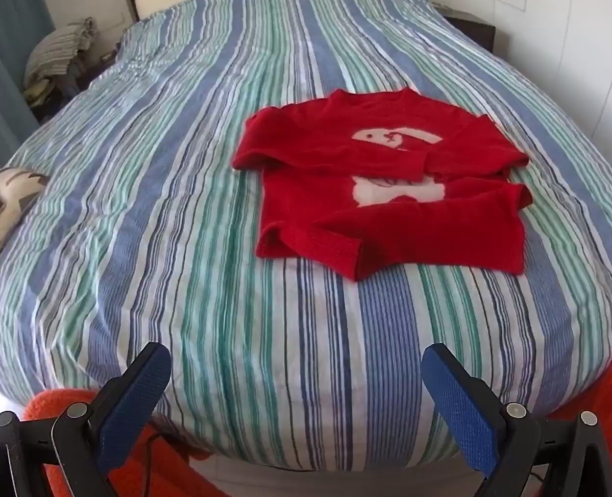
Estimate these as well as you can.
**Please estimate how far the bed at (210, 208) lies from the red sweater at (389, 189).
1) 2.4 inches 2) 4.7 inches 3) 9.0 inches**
3) 9.0 inches

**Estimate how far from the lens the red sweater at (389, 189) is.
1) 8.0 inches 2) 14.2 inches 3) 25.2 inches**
2) 14.2 inches

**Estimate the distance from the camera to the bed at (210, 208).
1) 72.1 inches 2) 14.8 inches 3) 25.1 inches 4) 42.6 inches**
2) 14.8 inches

